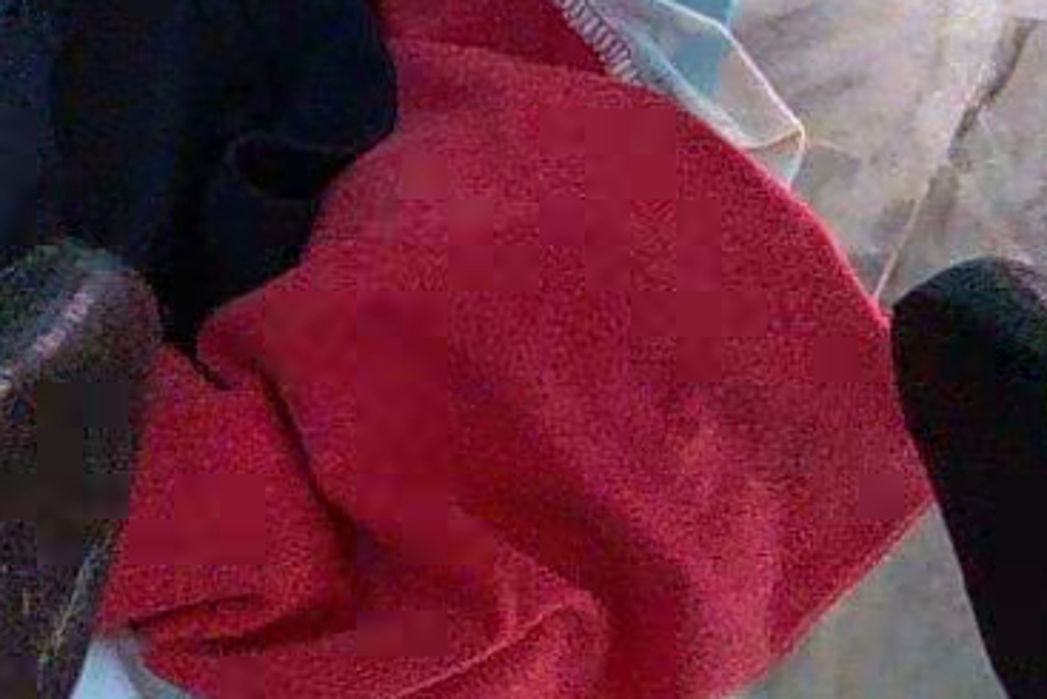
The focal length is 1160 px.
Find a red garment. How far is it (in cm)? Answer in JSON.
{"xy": [534, 417], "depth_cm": 16.7}
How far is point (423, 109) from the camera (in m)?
0.222
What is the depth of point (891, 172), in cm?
98.9
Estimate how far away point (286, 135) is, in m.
0.228
